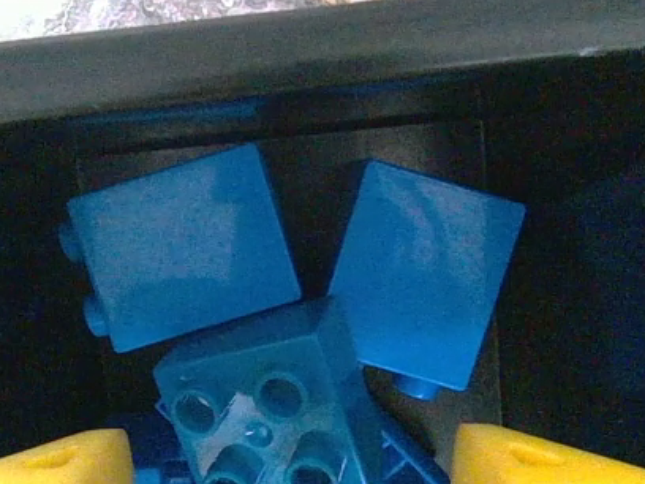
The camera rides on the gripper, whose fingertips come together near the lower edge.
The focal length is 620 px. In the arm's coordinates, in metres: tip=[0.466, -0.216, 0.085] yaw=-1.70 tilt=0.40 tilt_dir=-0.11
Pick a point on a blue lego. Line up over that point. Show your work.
Blue lego: pixel (182, 250)
Where the gripper would land: (289, 433)
Gap right in the picture ≈ -0.020 m
Gap up in the picture ≈ 0.030 m
Picture right, in the arm's axes = (cos(yaw), sin(yaw)) = (cos(-1.70), sin(-1.70)) = (-0.129, -0.992)
Picture up, in the arm's axes = (-sin(yaw), cos(yaw)) = (0.992, -0.129)
Move = gap right × picture right + gap up × picture up = -0.020 × (-0.129, -0.992) + 0.030 × (0.992, -0.129) = (0.032, 0.016) m
Goal = tip + move = (0.466, -0.216) + (0.032, 0.016) = (0.498, -0.200) m
Length of the move = √(0.032² + 0.016²) = 0.036 m
Lined up to begin with (within 0.02 m)? 0.036 ≥ 0.02, so no
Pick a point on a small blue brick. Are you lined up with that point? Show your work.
Small blue brick: pixel (263, 393)
Where the gripper would land: (289, 433)
Gap right in the picture ≈ -0.005 m
Gap up in the picture ≈ 0.007 m
Picture right, in the arm's axes = (cos(yaw), sin(yaw)) = (cos(-1.70), sin(-1.70)) = (-0.129, -0.992)
Picture up, in the arm's axes = (-sin(yaw), cos(yaw)) = (0.992, -0.129)
Move = gap right × picture right + gap up × picture up = -0.005 × (-0.129, -0.992) + 0.007 × (0.992, -0.129) = (0.008, 0.004) m
Goal = tip + move = (0.466, -0.216) + (0.008, 0.004) = (0.474, -0.212) m
Length of the move = √(0.008² + 0.004²) = 0.009 m
Lined up (within 0.02 m)? 0.009 < 0.02, so yes
